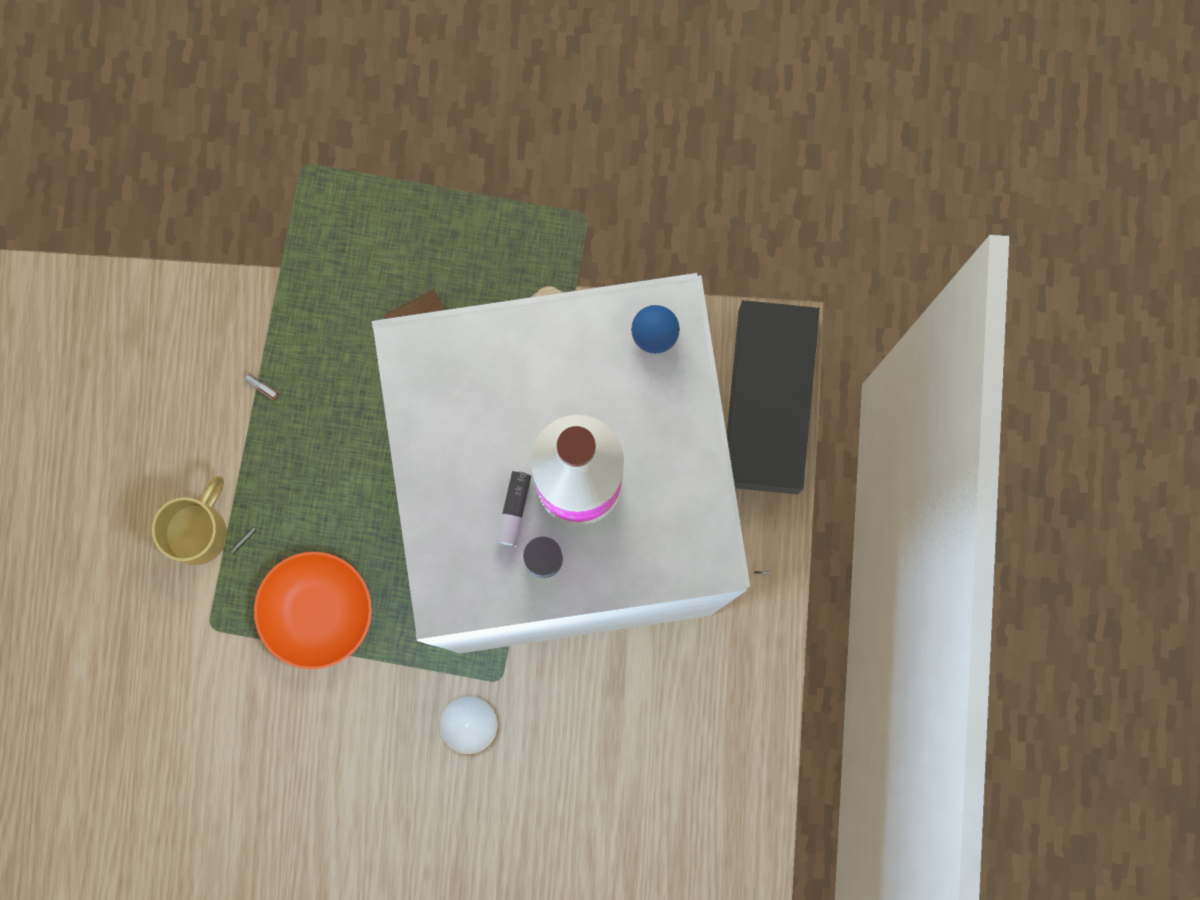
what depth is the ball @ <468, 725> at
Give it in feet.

8.2

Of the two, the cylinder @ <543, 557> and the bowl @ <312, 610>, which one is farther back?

bowl

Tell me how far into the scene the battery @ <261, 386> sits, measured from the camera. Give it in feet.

8.6

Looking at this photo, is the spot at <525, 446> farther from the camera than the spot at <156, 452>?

No

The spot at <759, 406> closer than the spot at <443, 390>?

No

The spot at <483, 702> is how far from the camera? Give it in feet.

8.3

